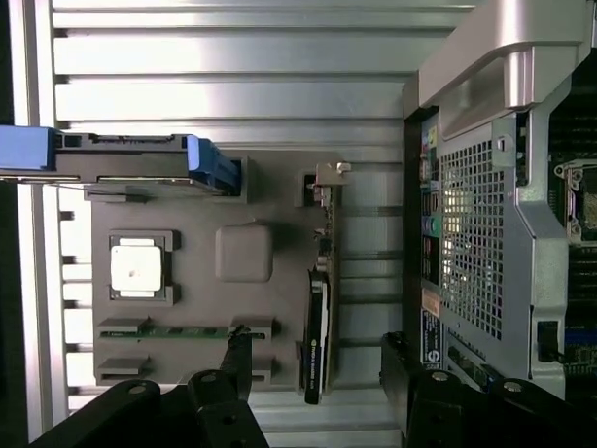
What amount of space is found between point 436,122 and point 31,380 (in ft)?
1.361

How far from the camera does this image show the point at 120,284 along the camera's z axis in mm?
319

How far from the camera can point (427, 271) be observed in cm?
31.5

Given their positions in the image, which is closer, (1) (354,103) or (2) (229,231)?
(2) (229,231)

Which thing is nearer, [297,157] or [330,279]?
[330,279]

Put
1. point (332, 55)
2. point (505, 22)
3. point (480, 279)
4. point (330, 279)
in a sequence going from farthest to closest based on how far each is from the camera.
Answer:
point (332, 55), point (330, 279), point (480, 279), point (505, 22)

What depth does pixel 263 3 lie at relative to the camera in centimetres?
33.6

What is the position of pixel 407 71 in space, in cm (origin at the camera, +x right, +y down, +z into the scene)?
(9.7, -13.5, 33.7)

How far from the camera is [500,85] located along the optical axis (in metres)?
0.196

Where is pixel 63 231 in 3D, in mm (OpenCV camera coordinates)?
(-210, 7, 341)

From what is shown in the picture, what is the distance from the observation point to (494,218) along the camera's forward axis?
0.693 ft

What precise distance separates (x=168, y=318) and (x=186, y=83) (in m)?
0.208

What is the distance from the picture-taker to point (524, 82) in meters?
0.179

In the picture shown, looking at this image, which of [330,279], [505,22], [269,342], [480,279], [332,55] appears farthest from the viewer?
[332,55]

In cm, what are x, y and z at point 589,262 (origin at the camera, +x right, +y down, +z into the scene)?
(25.2, 3.4, 32.6)

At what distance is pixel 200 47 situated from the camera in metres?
0.337

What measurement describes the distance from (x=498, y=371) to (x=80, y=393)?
0.349 meters

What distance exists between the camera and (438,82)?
25.1cm

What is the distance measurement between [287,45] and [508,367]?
0.296 metres

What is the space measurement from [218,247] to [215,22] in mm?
237

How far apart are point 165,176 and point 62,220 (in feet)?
0.712

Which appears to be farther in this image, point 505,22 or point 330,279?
point 330,279

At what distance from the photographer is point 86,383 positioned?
34.6 centimetres
